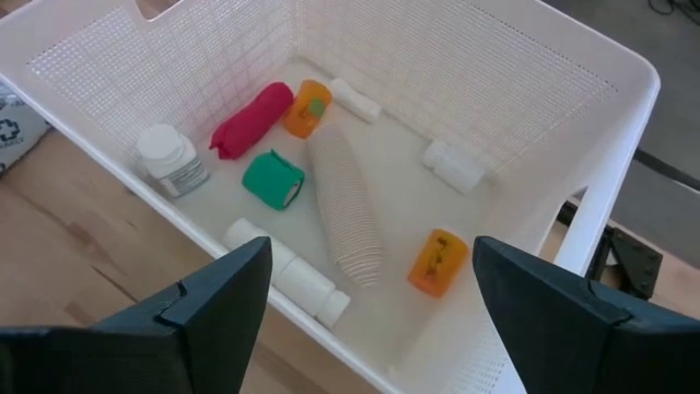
(1) Is the white bottle at pixel (171, 160) more than 9 cm in width? Reply YES or NO.
Solution: NO.
(2) Camera distance of the red tube (cm)? Leave out the unit.
Solution: 41.0
(3) Would you say the red tube is wider than 2 cm? Reply YES or NO.
Solution: YES.
(4) How long does the red tube measure from end to end (cm)? Leave out the unit.
Solution: 11.6
(5) How long is the orange vial at pixel (439, 264) in reality (cm)? Leave out the unit.
Solution: 6.8
(6) need width of the orange vial at pixel (439, 264)
I need it in cm. Leave out the unit.
Solution: 4.3
(7) What is the true length of the white bottle at pixel (171, 160), not its size in pixels (cm)? Leave out the unit.
Solution: 7.8
(8) Looking at this photo, what's the depth of the orange vial at pixel (439, 264) (cm)? Leave out the unit.
Solution: 37.4
